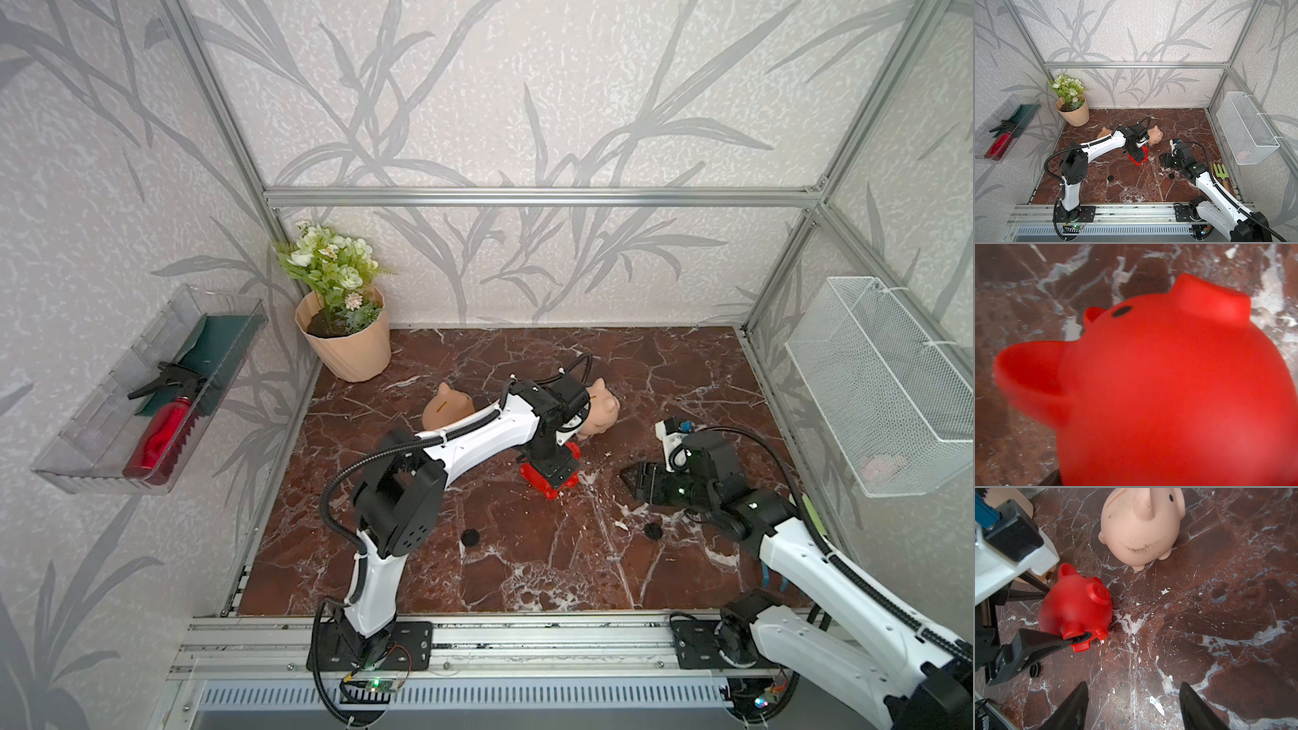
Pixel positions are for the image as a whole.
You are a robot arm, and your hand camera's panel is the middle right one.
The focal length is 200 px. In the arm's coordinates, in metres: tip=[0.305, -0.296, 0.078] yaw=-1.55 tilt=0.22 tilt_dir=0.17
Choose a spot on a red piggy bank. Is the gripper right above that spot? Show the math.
Red piggy bank: at (1181, 404)
Where the gripper would land: (1165, 409)
Error right in the picture ≈ 0.006 m
Error up in the picture ≈ 0.050 m
Picture right, in the arm's axes = (cos(yaw), sin(yaw)) = (cos(-1.55), sin(-1.55)) = (0.021, -1.000)
Picture up, in the arm's axes = (-sin(yaw), cos(yaw)) = (1.000, 0.021)
Move = error right * picture right + error up * picture up = 0.006 * (0.021, -1.000) + 0.050 * (1.000, 0.021) = (0.050, -0.005) m
Goal = tip + move = (0.305, -0.296) + (0.050, -0.005) = (0.355, -0.301) m
Length of the move = sqrt(0.050^2 + (-0.005)^2) = 0.050 m
Lined up (within 0.02 m)? 0.050 >= 0.02, so no
